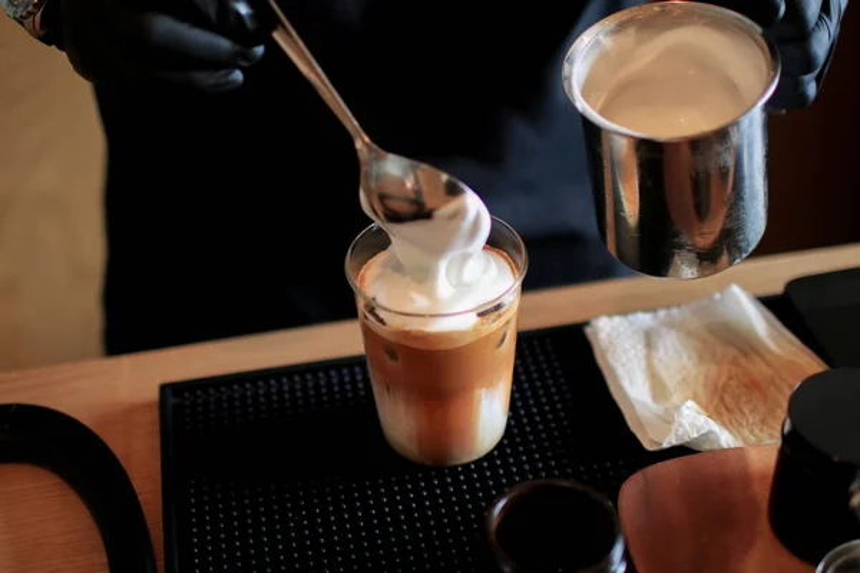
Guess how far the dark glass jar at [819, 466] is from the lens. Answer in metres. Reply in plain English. It's 0.647 metres away.
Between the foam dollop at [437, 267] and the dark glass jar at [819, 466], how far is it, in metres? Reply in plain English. Looks like 0.189 metres.
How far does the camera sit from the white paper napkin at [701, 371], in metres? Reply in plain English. I'd estimate 0.793 metres.
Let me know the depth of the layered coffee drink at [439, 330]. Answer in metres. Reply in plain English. Roughly 0.701 metres.
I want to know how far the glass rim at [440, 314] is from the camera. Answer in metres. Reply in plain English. Approximately 0.696 metres.
